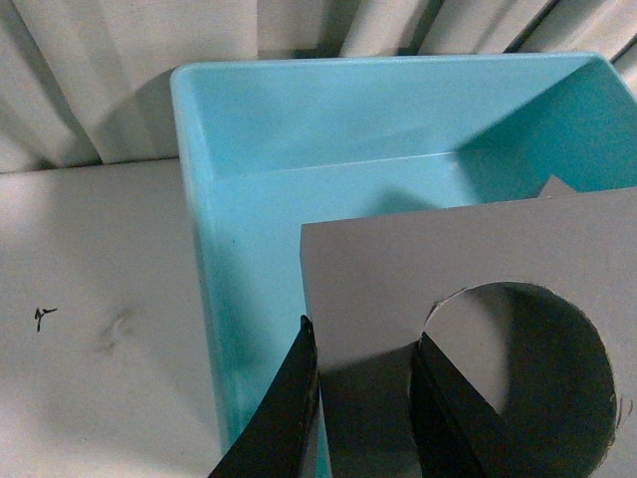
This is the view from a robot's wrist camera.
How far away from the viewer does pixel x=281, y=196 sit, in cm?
30 cm.
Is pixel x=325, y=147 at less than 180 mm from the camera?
No.
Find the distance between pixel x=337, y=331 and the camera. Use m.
0.09 m.
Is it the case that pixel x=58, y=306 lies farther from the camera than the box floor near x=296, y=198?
No.
